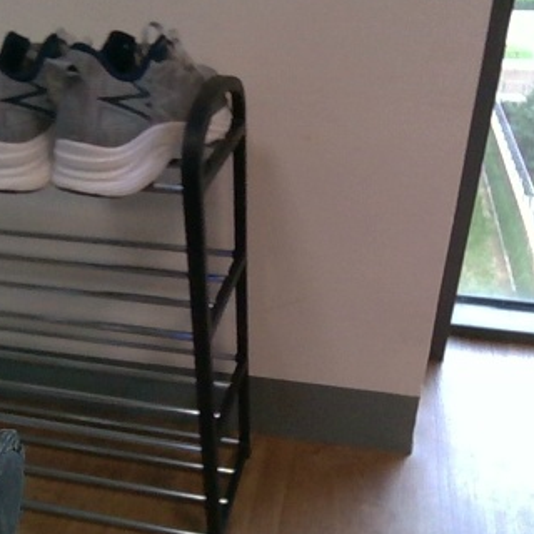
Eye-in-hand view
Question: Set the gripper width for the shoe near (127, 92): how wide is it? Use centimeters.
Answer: approximately 12 cm

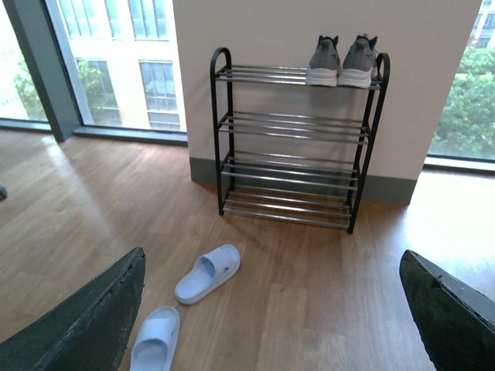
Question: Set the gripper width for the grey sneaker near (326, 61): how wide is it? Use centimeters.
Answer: approximately 7 cm

